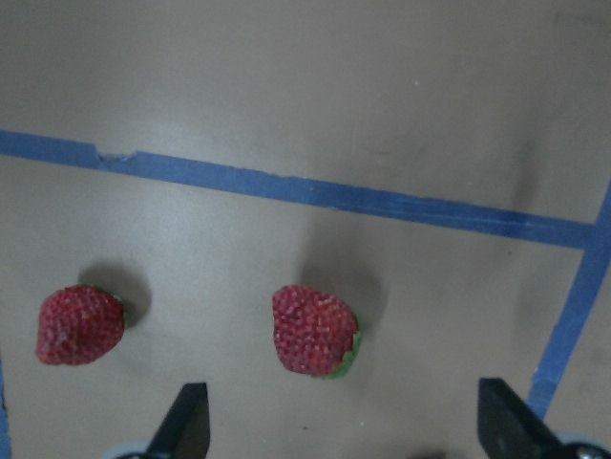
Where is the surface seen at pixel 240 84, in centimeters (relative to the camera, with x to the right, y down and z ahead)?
(-2.3, -5.1, 15.4)

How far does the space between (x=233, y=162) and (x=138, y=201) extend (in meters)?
0.042

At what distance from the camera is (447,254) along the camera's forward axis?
0.166 meters

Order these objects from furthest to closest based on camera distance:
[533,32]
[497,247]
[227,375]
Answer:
[227,375] → [497,247] → [533,32]

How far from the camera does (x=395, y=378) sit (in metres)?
0.187

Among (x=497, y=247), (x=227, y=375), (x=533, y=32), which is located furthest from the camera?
(x=227, y=375)

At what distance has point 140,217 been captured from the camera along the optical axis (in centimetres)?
17.5

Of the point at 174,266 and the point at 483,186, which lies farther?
the point at 174,266

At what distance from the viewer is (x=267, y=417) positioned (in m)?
0.201

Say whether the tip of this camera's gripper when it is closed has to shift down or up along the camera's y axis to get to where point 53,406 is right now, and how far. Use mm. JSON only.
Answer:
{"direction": "down", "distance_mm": 27}

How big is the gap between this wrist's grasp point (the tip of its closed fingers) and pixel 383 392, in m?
0.038

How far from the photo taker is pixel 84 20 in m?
0.153

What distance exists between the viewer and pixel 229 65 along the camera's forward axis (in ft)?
0.501

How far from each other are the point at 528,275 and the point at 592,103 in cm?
6.3

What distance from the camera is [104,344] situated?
6.81 inches

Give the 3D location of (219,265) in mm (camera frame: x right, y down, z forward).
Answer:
(-35, 14, 178)

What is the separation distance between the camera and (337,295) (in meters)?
0.177

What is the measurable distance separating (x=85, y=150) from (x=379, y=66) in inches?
4.45

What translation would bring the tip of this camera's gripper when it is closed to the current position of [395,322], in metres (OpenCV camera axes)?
(0.024, -0.021, 0.018)

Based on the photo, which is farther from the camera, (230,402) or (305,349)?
(230,402)

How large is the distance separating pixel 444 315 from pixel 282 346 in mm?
66

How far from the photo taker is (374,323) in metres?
0.180

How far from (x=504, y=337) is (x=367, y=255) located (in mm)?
64

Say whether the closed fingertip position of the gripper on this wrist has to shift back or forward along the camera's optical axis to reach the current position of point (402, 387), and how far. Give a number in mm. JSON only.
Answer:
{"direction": "forward", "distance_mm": 28}

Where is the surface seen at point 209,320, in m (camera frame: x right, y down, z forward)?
(-0.041, 0.038, 0.188)

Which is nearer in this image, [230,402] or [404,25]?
[404,25]

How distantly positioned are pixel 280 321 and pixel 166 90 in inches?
3.60
